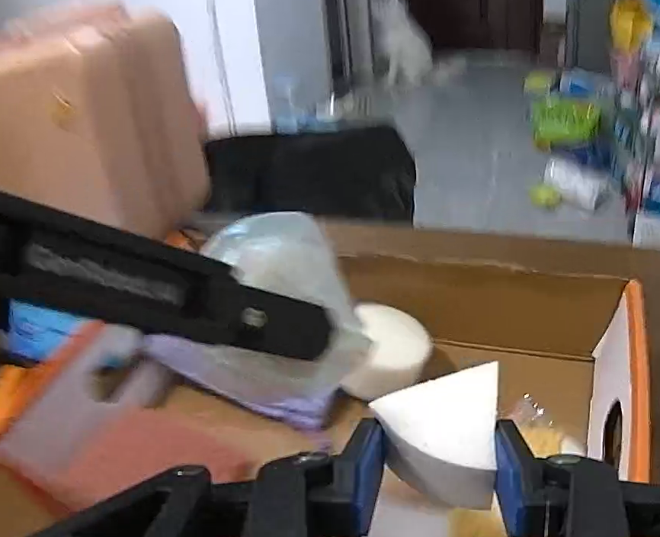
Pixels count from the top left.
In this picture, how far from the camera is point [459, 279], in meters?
About 0.35 meters
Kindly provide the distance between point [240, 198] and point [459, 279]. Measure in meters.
About 0.91 meters
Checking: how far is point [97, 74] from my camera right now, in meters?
About 0.42 meters
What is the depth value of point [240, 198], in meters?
About 1.21 meters
